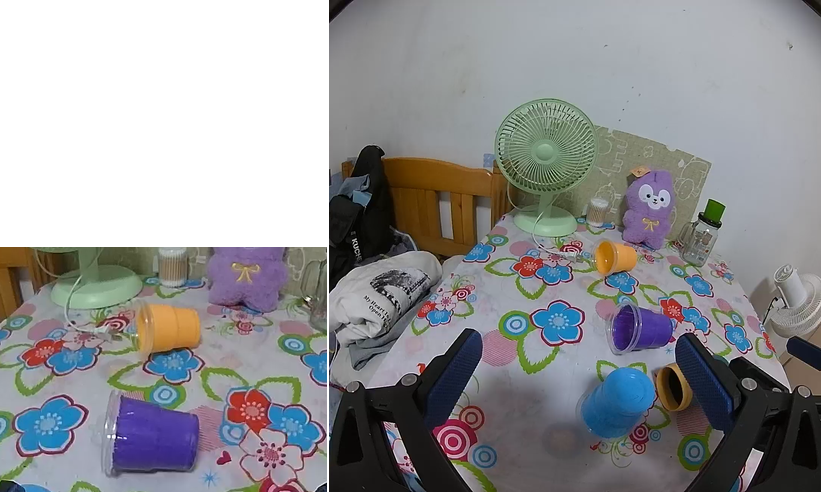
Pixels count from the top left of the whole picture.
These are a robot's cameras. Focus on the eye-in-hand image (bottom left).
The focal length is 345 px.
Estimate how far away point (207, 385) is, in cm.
41.5
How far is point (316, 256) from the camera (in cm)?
57.3
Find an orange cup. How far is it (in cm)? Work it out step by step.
Location: (167, 327)
Edge pixels: (166, 304), (169, 351)
Apparent size = sqrt((169 - 166)^2 + (351 - 304)^2) = 47 px
Real size ≈ 6.1 cm
Distance = focal length * real size / apparent size = 345 * 6.1 / 47 = 44.8 cm
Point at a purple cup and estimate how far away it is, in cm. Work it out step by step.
Location: (152, 433)
Edge pixels: (104, 432), (197, 445)
Apparent size = sqrt((197 - 104)^2 + (445 - 432)^2) = 94 px
Real size ≈ 7.9 cm
Distance = focal length * real size / apparent size = 345 * 7.9 / 94 = 29.0 cm
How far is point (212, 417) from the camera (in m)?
0.373
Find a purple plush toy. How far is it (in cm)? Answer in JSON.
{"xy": [247, 250], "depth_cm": 51.2}
